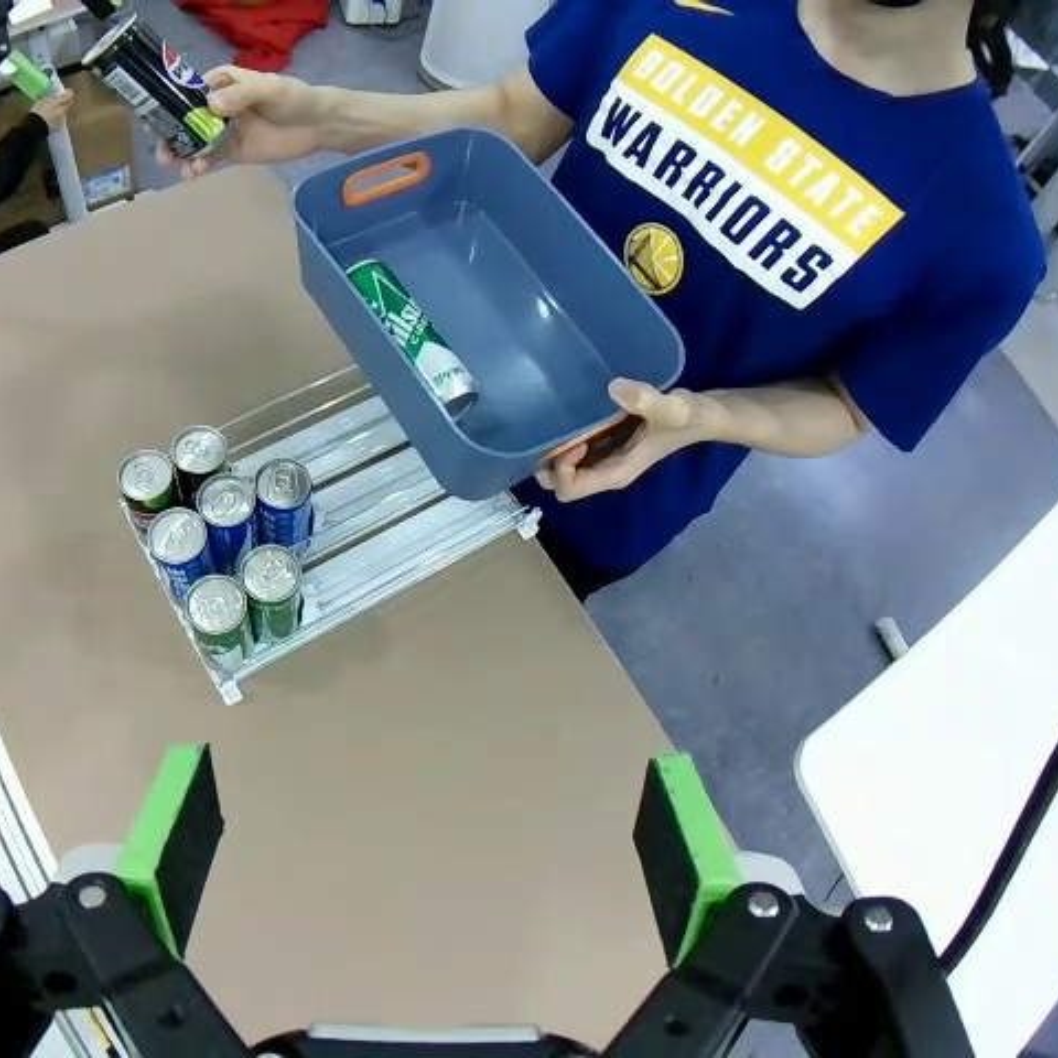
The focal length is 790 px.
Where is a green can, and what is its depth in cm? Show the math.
Pixel: (272, 574)
Edges: (247, 598), (301, 587)
Span in the image = √((301 - 247)² + (598 - 587)²) = 55 px
Physical span ≈ 4.6 cm
Depth = focal length × physical span / span in the image = 790 × 4.6 / 55 = 66.1 cm
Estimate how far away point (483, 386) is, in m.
0.633
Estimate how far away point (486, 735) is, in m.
0.766
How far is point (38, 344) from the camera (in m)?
0.879
